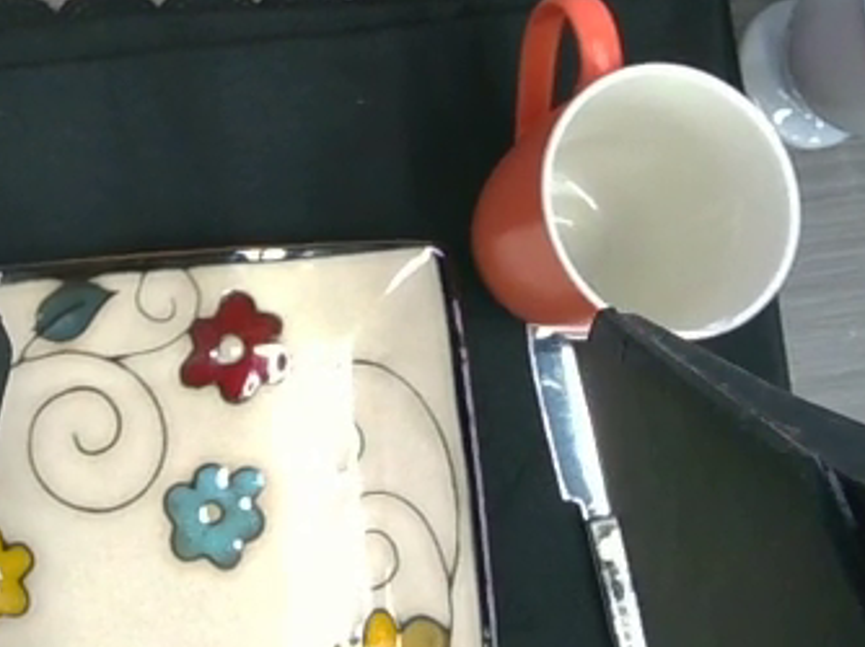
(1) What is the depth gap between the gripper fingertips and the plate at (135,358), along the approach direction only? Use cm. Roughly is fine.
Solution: About 10 cm, forward only.
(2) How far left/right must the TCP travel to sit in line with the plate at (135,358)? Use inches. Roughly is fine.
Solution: About 2 in to the left.
